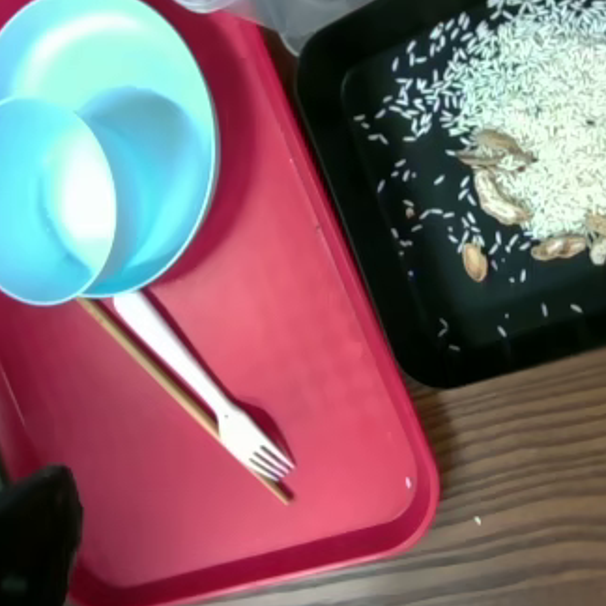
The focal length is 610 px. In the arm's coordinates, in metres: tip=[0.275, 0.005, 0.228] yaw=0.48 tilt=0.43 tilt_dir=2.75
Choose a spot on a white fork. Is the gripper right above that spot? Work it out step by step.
White fork: pixel (249, 444)
Spot straight below the gripper: (497, 295)
Gap right in the image ~ -0.145 m
Gap up in the image ~ -0.098 m
Image right, in the arm's axes = (cos(yaw), sin(yaw)) = (cos(0.48), sin(0.48)) = (0.887, 0.462)
Image up, in the arm's axes = (-sin(yaw), cos(yaw)) = (-0.462, 0.887)
Move = gap right * image right + gap up * image up = -0.145 * (0.887, 0.462) + (-0.098) * (-0.462, 0.887) = (-0.083, -0.154) m
Target = tip + move = (0.275, 0.005) + (-0.083, -0.154) = (0.192, -0.149) m
Distance to move = sqrt((-0.083)**2 + (-0.154)**2) = 0.175 m
Lined up (within 0.02 m)? 0.175 >= 0.02, so no
